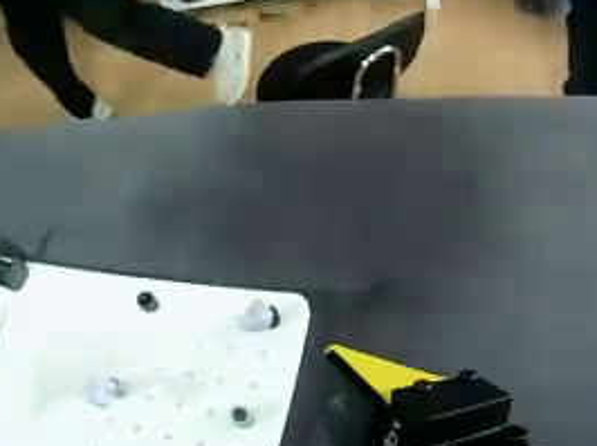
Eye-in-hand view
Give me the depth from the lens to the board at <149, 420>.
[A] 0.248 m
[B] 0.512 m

[A] 0.248 m

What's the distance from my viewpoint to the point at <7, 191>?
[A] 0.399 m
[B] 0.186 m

[A] 0.399 m

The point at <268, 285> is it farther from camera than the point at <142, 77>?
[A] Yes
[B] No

[B] No

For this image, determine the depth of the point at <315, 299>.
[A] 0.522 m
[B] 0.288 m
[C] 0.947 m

[B] 0.288 m

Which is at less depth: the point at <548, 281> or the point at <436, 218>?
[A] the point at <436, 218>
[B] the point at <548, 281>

[B] the point at <548, 281>

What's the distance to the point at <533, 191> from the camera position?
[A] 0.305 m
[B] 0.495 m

[A] 0.305 m

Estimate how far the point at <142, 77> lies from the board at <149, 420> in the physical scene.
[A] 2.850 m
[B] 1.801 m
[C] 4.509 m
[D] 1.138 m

[B] 1.801 m

